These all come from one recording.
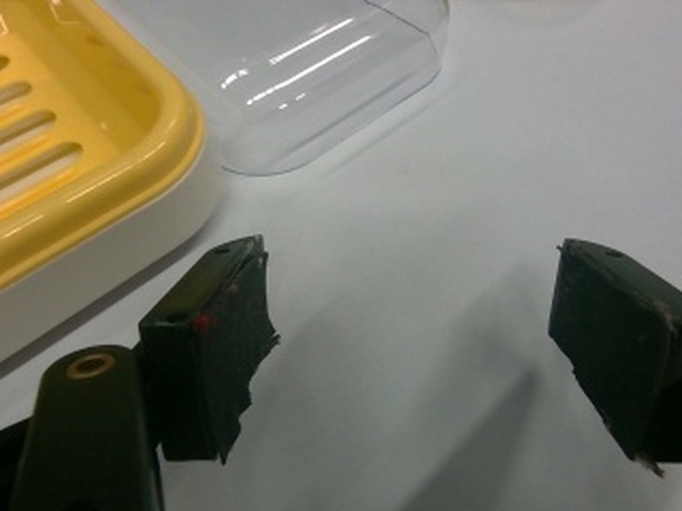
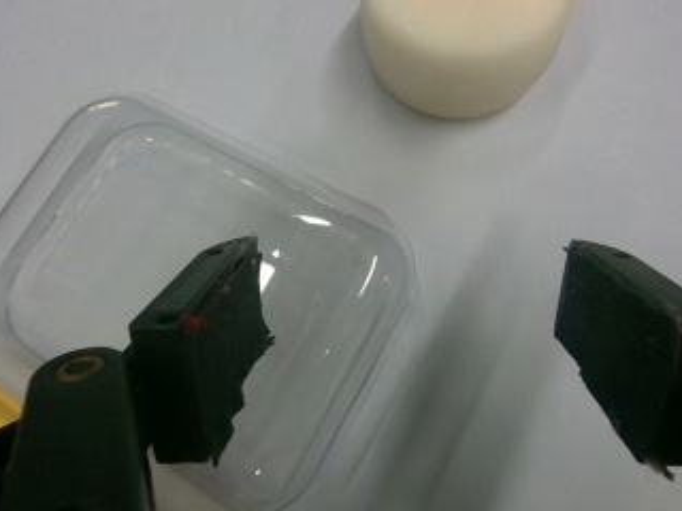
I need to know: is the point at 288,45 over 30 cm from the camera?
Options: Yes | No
No
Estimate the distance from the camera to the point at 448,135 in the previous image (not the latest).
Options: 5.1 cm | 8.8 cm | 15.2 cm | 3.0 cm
15.2 cm
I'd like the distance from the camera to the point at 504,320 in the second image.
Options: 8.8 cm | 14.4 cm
14.4 cm
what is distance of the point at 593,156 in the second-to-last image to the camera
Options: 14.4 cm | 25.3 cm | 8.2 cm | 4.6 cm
14.4 cm
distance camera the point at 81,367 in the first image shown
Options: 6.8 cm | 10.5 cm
6.8 cm
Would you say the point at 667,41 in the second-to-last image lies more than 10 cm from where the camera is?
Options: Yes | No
Yes
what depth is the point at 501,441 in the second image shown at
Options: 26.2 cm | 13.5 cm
13.5 cm
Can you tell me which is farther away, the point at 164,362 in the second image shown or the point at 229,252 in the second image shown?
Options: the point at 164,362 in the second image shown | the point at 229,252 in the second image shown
the point at 229,252 in the second image shown
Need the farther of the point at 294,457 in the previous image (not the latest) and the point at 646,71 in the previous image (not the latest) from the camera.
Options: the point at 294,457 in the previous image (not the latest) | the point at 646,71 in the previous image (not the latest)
the point at 646,71 in the previous image (not the latest)
